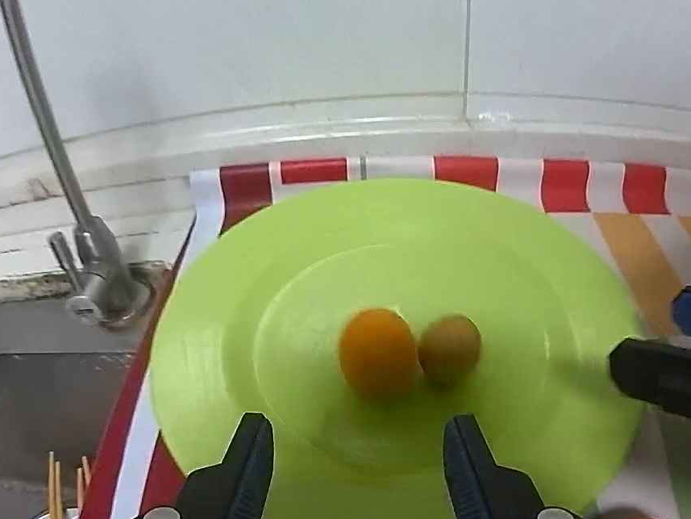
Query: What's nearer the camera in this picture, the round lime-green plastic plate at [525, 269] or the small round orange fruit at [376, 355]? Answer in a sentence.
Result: For the round lime-green plastic plate at [525, 269] versus the small round orange fruit at [376, 355], closer to the camera is the small round orange fruit.
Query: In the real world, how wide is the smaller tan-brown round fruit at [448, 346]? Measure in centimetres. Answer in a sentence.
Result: The width of the smaller tan-brown round fruit at [448, 346] is 3 centimetres.
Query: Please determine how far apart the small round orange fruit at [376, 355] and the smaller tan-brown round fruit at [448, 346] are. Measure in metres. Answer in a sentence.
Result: Measured point to point, the small round orange fruit at [376, 355] and the smaller tan-brown round fruit at [448, 346] are 0.03 metres apart.
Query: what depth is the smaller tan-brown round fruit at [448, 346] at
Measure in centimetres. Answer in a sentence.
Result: The camera sees the smaller tan-brown round fruit at [448, 346] at a depth of 19 centimetres.
